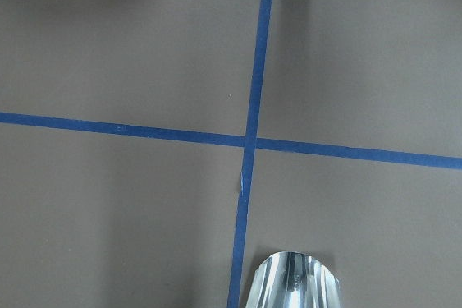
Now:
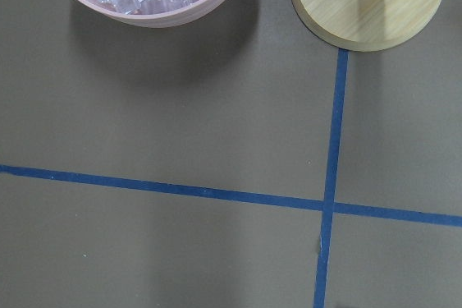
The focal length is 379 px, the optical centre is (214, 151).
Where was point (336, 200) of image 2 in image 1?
[258, 136]
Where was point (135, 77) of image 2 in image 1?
[42, 3]
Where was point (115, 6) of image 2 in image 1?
out of view
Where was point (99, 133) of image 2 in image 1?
[3, 65]
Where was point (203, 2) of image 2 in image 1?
out of view
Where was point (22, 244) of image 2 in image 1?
out of view
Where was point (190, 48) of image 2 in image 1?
out of view
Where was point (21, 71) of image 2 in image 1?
out of view
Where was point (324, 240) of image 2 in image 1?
[245, 178]
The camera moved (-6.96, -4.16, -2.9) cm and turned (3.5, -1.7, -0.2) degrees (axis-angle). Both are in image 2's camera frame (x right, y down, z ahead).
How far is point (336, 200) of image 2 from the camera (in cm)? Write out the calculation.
Match in image 1: (258, 136)
Lens distortion: small
With the camera's turn undone = (258, 136) rotated by (-3.5, 1.7, 0.2) degrees = (269, 159)
Shift in x = 269 - 336 = -67 px
Pixels from centre = 269 - 214 = 55 px
Depth = (focal length * move right - pixels from centre * move ahead) / shift = (379 * (-6.96) - 55 * (-2.9)) / (-67) = (-2637.84 - (-159.5)) / (-67) = -2478.34 / (-67) = 37.0 cm
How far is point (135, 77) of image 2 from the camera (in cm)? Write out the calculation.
Match in image 1: (42, 3)
Lens distortion: small
With the camera's turn undone = (42, 3) rotated by (-3.5, 1.7, 0.2) degrees = (59, 30)
Shift in x = 59 - 135 = -76 px
Pixels from centre = 59 - 214 = -155 px
Depth = (focal length * move right - pixels from centre * move ahead) / shift = (379 * (-6.96) - (-155) * (-2.9)) / (-76) = (-2637.84 - 449.5) / (-76) = -3087.34 / (-76) = 40.6 cm
